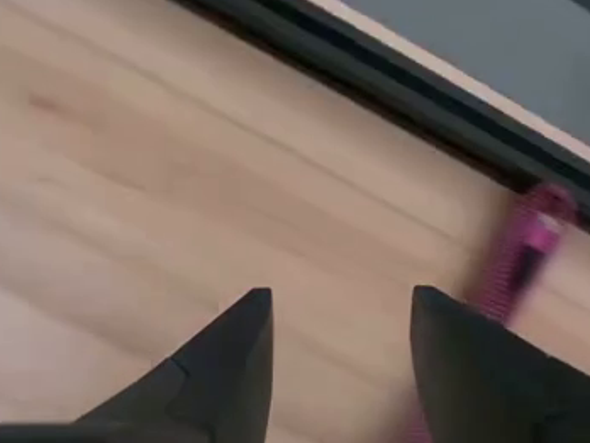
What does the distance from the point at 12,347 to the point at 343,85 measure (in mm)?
163

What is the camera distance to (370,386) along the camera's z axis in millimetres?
215

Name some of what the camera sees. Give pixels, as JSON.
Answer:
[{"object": "magenta cable", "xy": [524, 253]}]

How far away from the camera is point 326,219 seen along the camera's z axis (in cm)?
22.4

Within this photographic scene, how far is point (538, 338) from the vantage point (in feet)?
0.772

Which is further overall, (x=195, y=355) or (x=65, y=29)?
(x=65, y=29)

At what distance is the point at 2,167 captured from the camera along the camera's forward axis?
200 mm

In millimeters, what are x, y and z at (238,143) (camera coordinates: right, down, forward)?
(-23, -32, 222)

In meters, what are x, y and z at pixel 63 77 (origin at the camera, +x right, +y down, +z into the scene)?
(-0.090, -0.056, 0.211)

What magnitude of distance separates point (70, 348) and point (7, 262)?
0.125 ft

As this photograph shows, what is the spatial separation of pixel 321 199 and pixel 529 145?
0.096 m

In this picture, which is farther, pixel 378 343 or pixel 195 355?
pixel 378 343

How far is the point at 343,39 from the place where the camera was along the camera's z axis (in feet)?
0.745

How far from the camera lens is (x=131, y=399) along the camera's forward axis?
62 millimetres

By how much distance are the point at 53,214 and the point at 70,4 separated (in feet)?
0.281

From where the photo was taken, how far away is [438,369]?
0.090 metres

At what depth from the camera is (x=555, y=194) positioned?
23.8 cm
